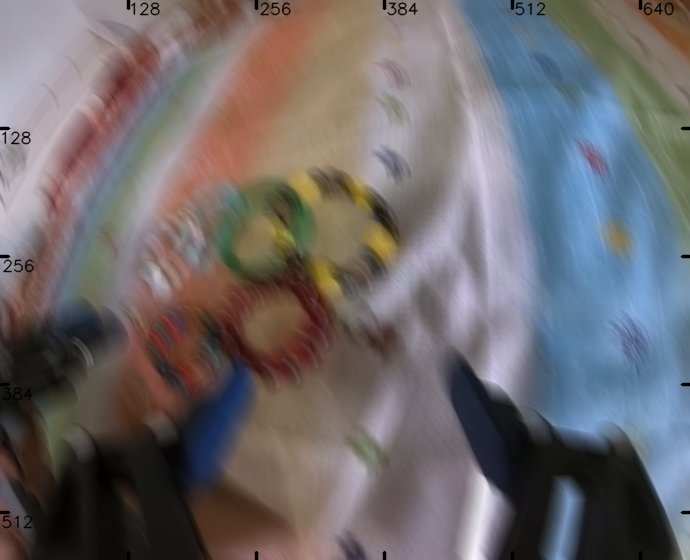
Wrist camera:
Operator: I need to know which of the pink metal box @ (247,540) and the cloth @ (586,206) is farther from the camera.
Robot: the cloth
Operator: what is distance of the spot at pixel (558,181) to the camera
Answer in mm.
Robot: 151 millimeters
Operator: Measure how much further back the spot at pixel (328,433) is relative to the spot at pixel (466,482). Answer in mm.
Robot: 34 millimeters
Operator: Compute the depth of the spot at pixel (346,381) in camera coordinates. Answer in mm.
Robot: 155 millimeters
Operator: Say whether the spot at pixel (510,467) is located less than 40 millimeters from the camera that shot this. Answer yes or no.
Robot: no
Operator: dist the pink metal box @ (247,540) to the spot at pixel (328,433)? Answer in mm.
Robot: 70 millimeters
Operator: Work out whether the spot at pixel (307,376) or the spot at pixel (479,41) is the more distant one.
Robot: the spot at pixel (479,41)
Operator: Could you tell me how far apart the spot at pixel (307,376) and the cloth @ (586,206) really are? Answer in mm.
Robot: 188 millimeters
